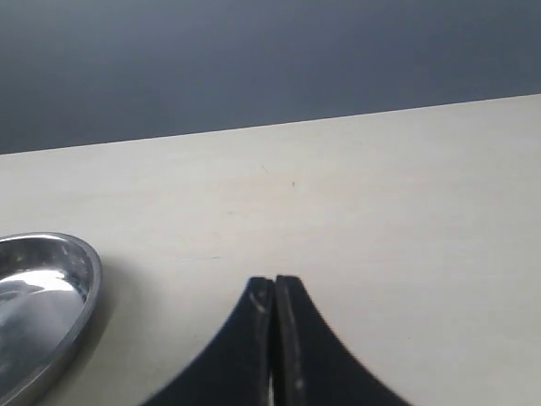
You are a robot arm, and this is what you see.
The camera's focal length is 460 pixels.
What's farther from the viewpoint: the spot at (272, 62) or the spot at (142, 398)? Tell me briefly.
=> The more distant is the spot at (272, 62).
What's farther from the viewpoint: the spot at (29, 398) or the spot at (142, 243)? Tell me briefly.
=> The more distant is the spot at (142, 243).
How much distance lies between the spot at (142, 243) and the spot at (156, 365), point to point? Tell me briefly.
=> Just about 14.4 centimetres.
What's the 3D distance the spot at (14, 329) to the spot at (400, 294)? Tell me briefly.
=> Around 29.3 centimetres.
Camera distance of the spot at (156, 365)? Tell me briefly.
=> That's 31.7 centimetres.
